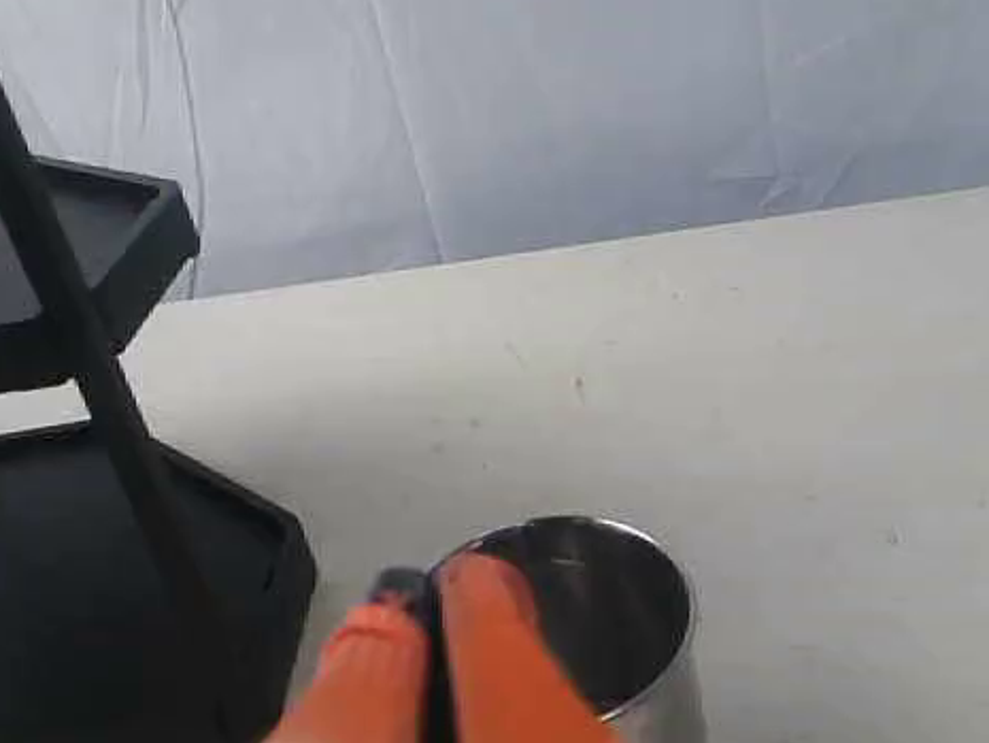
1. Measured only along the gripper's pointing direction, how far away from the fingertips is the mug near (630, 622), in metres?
About 0.165 metres
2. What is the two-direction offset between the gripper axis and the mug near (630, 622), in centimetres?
5.7 centimetres to the right, 10.9 centimetres down
